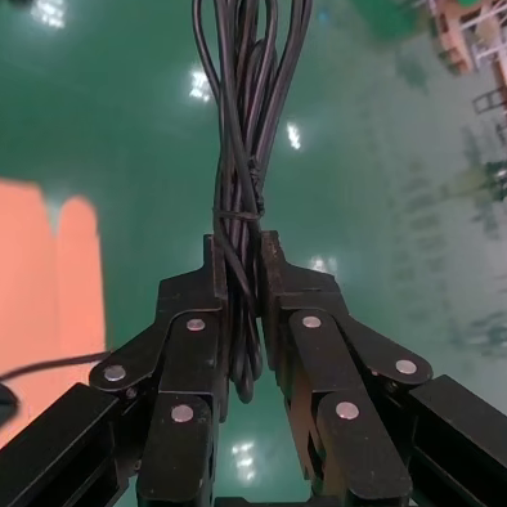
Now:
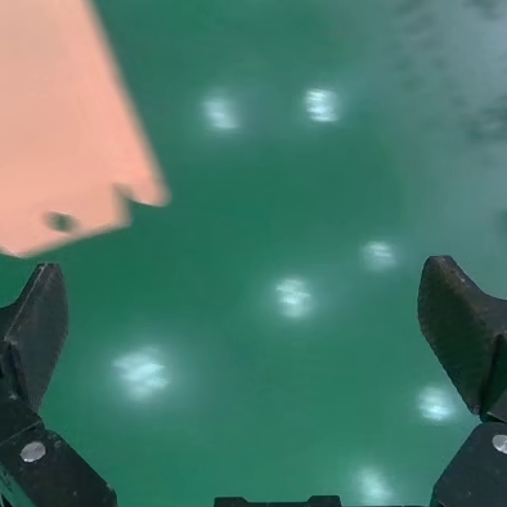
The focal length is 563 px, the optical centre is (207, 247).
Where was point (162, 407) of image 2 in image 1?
out of view
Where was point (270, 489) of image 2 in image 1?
out of view
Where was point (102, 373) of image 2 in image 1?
out of view
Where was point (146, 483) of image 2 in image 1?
out of view
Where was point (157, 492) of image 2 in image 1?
out of view
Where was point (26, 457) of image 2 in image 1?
on the gripper
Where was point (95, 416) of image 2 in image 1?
out of view
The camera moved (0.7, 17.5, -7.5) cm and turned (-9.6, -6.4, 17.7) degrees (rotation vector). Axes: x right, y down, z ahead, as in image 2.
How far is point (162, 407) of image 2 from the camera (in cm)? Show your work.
Match in image 1: out of view, so can't triangulate
Depth ≈ 57.6 cm
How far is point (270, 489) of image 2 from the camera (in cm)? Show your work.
Match in image 1: out of view, so can't triangulate
Depth ≈ 62.0 cm
